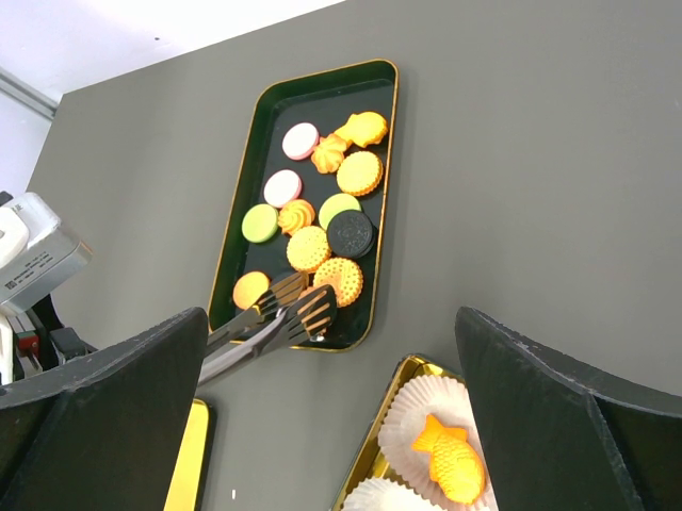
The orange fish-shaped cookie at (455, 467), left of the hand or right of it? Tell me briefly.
The orange fish-shaped cookie at (455, 467)? right.
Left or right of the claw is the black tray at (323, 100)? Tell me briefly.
Should be left.
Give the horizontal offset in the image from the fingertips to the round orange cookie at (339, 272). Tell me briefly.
Approximately 0.3 cm right.
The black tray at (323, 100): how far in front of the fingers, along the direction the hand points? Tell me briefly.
Looks like 37.9 cm.
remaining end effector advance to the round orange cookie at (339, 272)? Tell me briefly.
16.0 cm or so.
